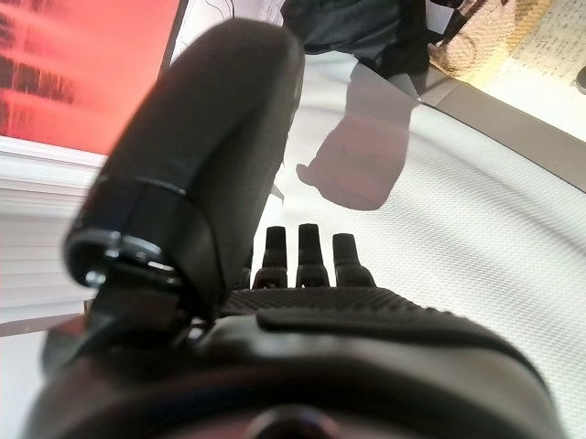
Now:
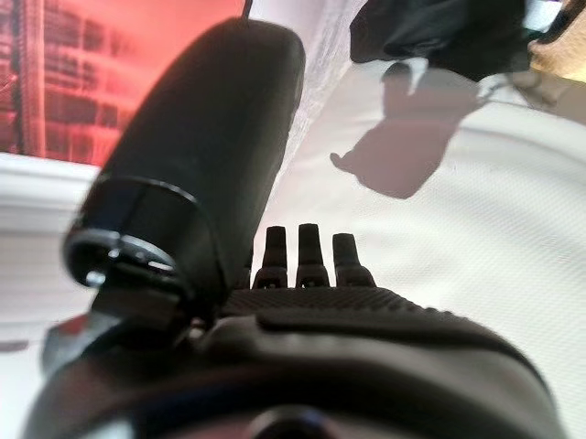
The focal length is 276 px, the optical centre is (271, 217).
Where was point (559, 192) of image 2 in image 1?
[426, 173]
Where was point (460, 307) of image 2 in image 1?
hidden
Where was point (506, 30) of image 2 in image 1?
[409, 32]
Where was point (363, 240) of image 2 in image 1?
[279, 219]
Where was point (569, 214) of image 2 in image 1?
[430, 191]
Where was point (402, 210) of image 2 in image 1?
[310, 191]
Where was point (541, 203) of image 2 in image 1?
[411, 182]
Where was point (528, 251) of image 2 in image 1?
[397, 221]
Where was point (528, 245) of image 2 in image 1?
[397, 216]
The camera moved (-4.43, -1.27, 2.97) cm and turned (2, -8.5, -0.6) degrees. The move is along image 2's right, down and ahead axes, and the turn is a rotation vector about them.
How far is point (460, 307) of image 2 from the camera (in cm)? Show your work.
In image 1: hidden, so can't triangulate
Estimated depth ≈ 24.5 cm
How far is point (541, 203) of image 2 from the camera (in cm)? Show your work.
In image 1: (411, 182)
Lens distortion: small
Without the rotation = (411, 182) rotated by (-2, 8.5, 0.6) degrees = (467, 191)
Parallax in x = 467 − 541 = -74 px
Pixels from centre = 467 − 271 = 196 px
Depth = (focal length × move right − pixels from centre × move ahead) ÷ parallax = (276 × (-4.43) − 196 × 2.97) ÷ (-74) = (-1222.68 − 582.12) ÷ (-74) = -1804.8 ÷ (-74) = 24.4 cm
